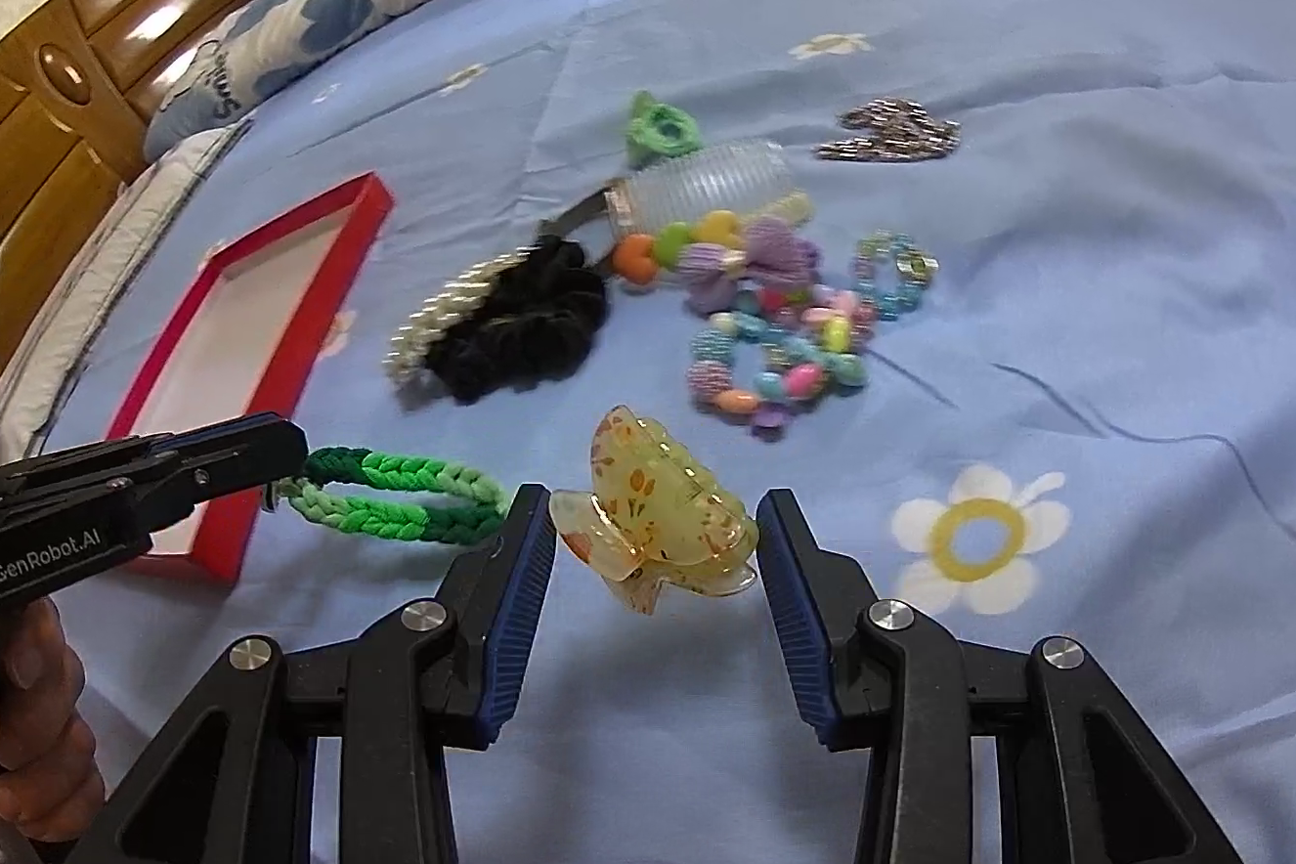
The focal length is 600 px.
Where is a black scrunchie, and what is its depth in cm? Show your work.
Pixel: (542, 313)
Edges: (459, 401), (590, 270)
Apparent span = √((590 - 459)² + (401 - 270)²) = 185 px
True span ≈ 7.4 cm
Depth = focal length × true span / apparent span = 600 × 7.4 / 185 = 24.0 cm
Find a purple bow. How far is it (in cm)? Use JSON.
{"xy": [776, 255], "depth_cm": 19.5}
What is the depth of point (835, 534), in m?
0.149
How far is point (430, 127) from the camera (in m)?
0.445
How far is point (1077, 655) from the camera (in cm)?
6.2
